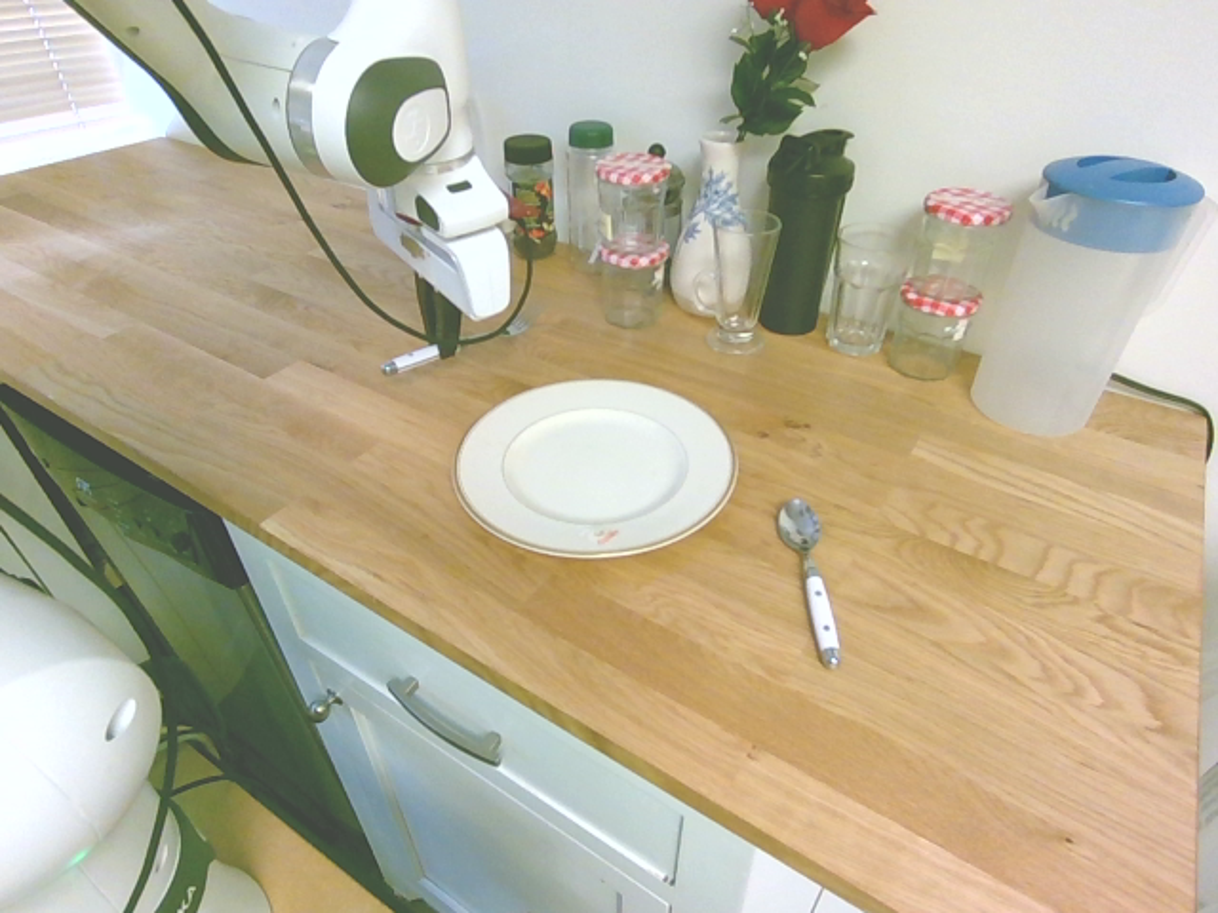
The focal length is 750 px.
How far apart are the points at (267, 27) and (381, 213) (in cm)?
21.5
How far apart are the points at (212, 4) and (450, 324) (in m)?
0.313
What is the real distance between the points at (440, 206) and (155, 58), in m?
0.203
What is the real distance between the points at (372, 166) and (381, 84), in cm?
5.2
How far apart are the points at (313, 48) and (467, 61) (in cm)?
12.7
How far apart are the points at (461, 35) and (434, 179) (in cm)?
10.7
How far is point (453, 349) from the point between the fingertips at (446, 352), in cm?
1.4
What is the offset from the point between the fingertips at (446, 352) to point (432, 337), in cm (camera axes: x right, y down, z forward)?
-1.0, -1.3, -1.8
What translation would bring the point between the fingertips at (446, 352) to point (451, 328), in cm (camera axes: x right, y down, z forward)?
1.3, -2.0, -3.4
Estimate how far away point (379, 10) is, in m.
0.507
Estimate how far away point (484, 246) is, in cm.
61.9
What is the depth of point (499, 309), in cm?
65.4
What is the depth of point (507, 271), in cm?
63.9
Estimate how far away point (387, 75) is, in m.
0.490
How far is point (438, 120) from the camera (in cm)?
54.0
